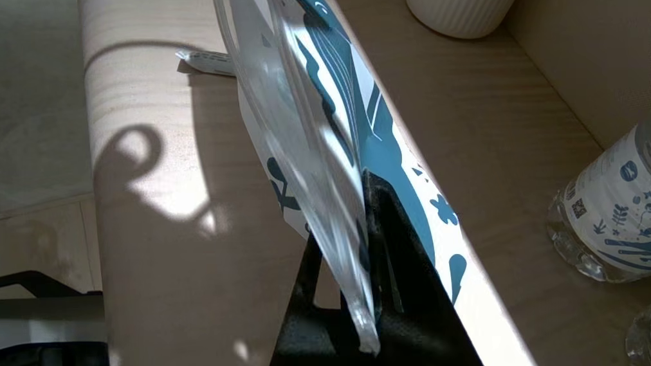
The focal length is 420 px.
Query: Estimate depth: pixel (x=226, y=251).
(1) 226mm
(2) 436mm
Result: (1) 226mm
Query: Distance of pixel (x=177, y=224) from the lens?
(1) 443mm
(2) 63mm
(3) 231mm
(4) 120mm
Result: (3) 231mm
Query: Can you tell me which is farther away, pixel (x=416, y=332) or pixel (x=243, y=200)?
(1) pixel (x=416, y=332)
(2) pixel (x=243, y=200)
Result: (2) pixel (x=243, y=200)
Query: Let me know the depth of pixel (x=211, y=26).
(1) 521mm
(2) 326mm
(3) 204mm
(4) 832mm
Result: (2) 326mm
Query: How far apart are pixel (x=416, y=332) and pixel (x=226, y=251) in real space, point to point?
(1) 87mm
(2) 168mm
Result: (2) 168mm
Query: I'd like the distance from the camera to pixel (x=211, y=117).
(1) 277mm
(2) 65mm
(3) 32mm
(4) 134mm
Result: (1) 277mm
